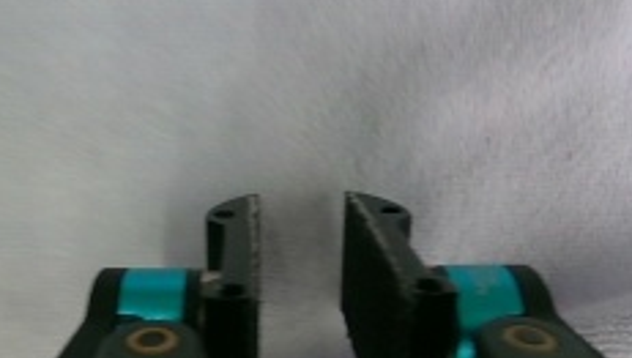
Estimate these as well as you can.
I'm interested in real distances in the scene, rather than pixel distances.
Q: How long would a straight line from pixel (x=367, y=69) to pixel (x=69, y=23) be? Roughly is fine. Don't use digits.
A: Seven centimetres
Q: How long would a straight line from pixel (x=129, y=135) to pixel (x=151, y=252) be? Roughly is fine. Don't use digits.
A: Three centimetres
Q: How long would a straight line from pixel (x=398, y=75) to pixel (x=277, y=116) be? Roughly is fine. Don't use digits.
A: Three centimetres
Q: Is pixel (x=129, y=135) less than 20 centimetres out from the lens?
A: Yes
